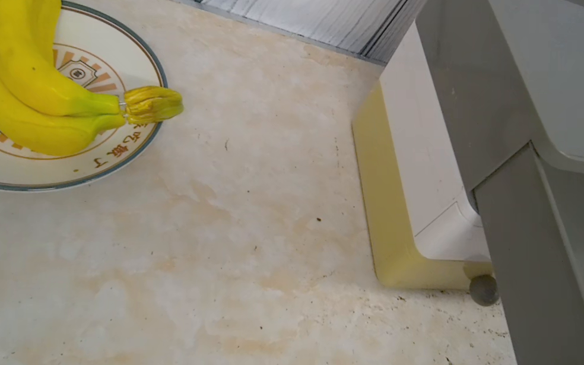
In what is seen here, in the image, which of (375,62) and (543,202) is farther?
(375,62)

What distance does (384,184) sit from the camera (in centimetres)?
38.1

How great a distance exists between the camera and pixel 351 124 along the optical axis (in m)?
0.471

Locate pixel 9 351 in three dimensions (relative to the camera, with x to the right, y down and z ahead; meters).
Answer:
(-0.186, 0.105, 0.275)

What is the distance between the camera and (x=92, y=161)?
0.339m

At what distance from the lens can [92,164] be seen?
0.338 m

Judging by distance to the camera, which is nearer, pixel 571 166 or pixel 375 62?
pixel 571 166

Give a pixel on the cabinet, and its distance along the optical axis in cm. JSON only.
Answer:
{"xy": [409, 173], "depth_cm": 34.4}

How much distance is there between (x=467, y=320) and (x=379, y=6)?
368 millimetres

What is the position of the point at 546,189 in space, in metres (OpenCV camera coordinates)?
(0.142, 0.004, 0.213)

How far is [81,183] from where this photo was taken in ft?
1.074

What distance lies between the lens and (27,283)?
0.296 meters

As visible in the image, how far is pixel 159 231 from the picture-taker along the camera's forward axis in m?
0.342

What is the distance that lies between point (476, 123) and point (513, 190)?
2.22 inches

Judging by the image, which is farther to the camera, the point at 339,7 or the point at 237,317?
the point at 339,7

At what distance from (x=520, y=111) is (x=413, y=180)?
0.383 ft

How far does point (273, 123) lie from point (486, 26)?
0.762ft

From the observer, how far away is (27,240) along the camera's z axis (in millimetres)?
309
